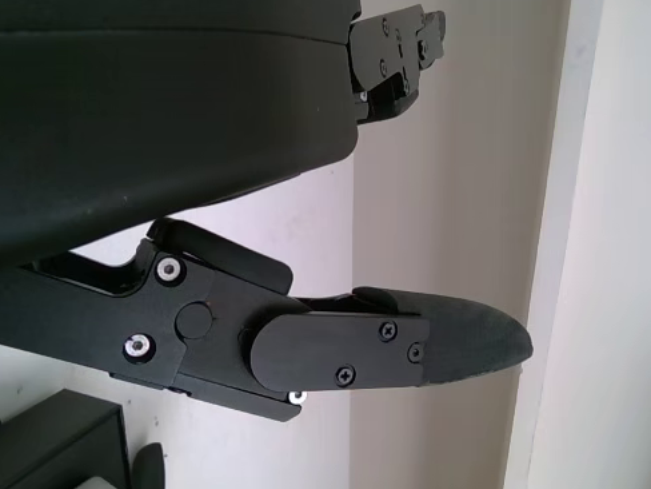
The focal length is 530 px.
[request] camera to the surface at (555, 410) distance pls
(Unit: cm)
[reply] That's 56.7 cm.
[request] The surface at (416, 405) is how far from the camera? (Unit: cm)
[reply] Close to 58.5 cm.
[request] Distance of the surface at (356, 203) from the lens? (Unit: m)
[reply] Estimated at 0.529 m.
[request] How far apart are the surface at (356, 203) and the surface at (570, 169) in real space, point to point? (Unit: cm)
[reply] It comes to 19.4 cm.
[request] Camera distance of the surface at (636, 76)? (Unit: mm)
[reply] 451 mm, roughly.
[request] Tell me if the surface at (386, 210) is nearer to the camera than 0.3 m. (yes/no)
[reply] No
